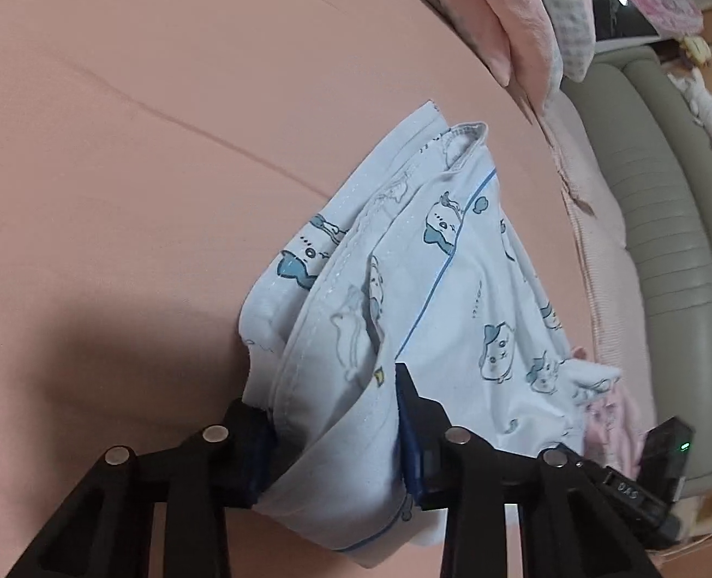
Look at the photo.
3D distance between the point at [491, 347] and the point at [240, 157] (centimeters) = 18.2
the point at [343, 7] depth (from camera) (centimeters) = 23.5
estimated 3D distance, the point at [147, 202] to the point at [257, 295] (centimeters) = 5.6
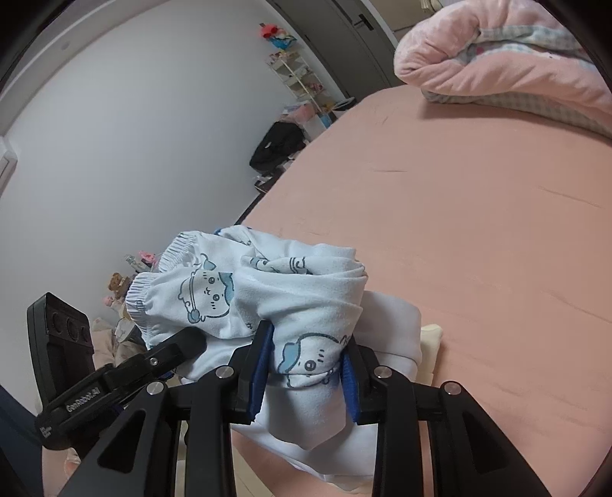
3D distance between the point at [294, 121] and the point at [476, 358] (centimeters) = 232.0
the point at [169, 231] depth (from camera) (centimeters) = 181.0
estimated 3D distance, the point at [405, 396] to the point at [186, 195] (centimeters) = 216.3
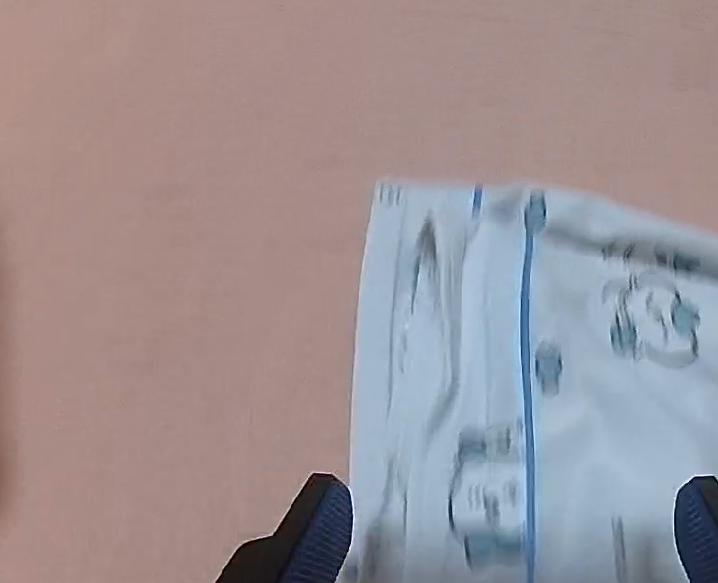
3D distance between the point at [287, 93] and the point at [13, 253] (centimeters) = 14.6
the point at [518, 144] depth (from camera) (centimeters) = 25.8
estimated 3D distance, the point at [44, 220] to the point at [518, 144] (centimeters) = 21.7
